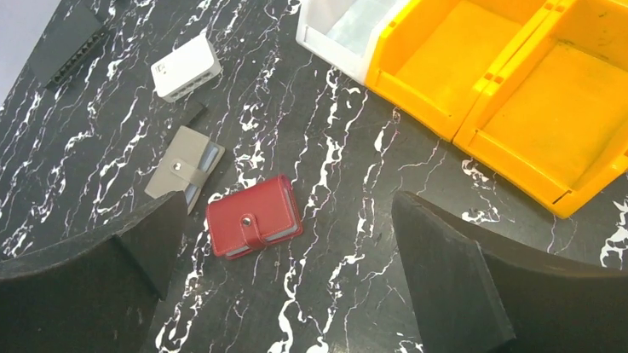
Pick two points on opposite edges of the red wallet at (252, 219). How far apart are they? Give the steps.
Physical size ≈ 7.0 cm
Opposite edges: (242, 191), (263, 247)
Size in pixels = sqrt((263 - 242)^2 + (247 - 191)^2) = 60 px
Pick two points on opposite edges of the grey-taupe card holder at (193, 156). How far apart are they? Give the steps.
Physical size ≈ 6.8 cm
Opposite edges: (163, 157), (205, 181)
Size in pixels = sqrt((205 - 163)^2 + (181 - 157)^2) = 48 px
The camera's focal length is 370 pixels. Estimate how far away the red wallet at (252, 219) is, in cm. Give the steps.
Depth = focal length * physical size / size in pixels = 370 * 7.0 / 60 = 43.2 cm
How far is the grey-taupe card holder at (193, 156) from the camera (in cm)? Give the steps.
Depth = focal length * physical size / size in pixels = 370 * 6.8 / 48 = 52.4 cm
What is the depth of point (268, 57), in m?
0.539
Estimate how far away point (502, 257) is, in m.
0.076
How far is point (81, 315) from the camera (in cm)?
7.6
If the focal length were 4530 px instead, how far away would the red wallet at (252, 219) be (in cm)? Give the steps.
Depth = focal length * physical size / size in pixels = 4530 * 7.0 / 60 = 528.5 cm
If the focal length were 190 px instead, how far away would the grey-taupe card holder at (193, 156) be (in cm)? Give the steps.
Depth = focal length * physical size / size in pixels = 190 * 6.8 / 48 = 26.9 cm
